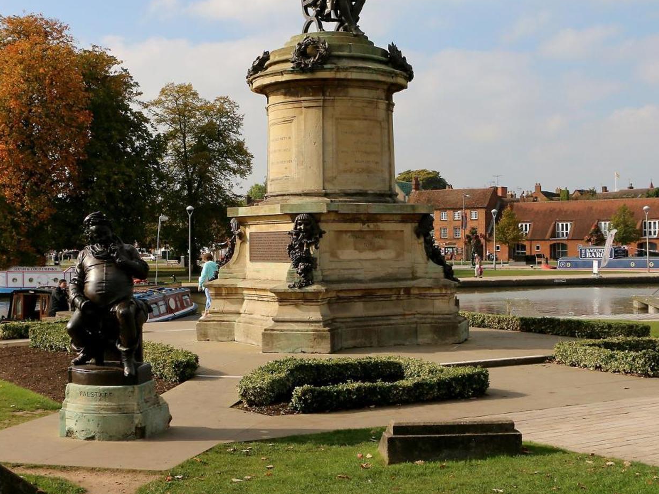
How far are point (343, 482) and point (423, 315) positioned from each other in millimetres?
10699

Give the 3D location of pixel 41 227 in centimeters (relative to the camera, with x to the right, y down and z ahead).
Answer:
(-1502, -102, 4607)

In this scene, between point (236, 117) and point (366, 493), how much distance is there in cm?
6054

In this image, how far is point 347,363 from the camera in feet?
43.1

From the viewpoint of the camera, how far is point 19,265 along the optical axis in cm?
4786

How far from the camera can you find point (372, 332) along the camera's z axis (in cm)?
1787

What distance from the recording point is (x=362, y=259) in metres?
18.2

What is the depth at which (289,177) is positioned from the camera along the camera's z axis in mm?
18694

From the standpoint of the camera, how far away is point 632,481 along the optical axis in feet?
25.2

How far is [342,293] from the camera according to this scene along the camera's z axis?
17.6m

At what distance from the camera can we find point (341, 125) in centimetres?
1851

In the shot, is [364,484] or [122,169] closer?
[364,484]

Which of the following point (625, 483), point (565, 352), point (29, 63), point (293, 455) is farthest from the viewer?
point (29, 63)

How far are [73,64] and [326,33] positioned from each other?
30.4 m

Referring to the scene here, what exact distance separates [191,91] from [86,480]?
194ft

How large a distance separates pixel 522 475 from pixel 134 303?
480 cm

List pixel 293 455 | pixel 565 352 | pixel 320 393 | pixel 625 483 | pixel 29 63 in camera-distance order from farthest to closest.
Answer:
pixel 29 63
pixel 565 352
pixel 320 393
pixel 293 455
pixel 625 483

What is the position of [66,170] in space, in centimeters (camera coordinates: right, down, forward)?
(-1362, -397, 4565)

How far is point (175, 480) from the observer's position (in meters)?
8.29

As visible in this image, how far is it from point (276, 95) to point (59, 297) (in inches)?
416

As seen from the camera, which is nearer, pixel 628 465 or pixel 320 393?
pixel 628 465

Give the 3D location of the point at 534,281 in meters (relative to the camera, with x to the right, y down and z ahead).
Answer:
(13.07, 2.21, 56.87)

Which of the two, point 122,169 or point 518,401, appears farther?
point 122,169
